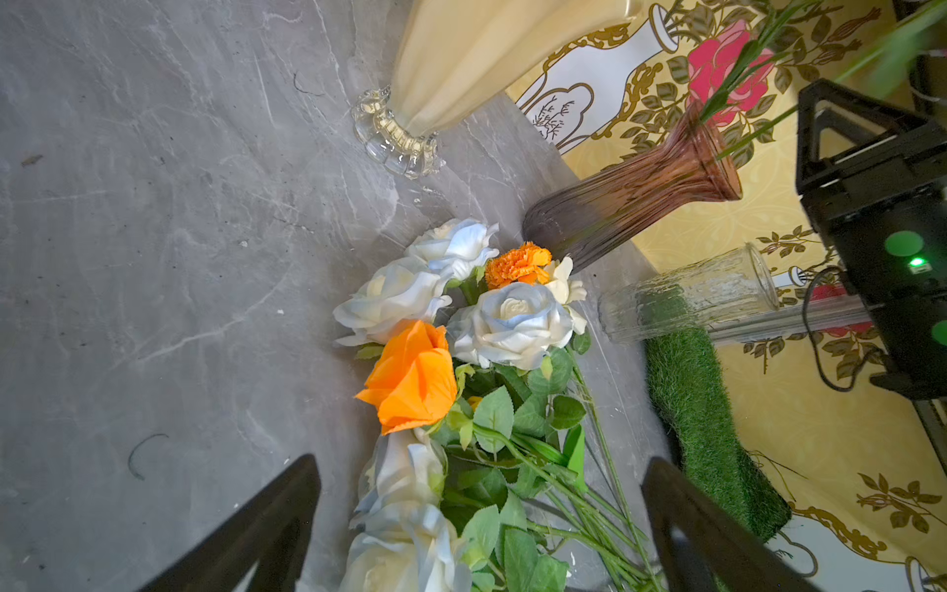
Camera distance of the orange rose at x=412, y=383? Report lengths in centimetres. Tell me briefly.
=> Estimated at 19.2 centimeters.
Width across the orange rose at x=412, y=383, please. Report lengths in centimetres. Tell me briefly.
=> 5.3 centimeters or so.
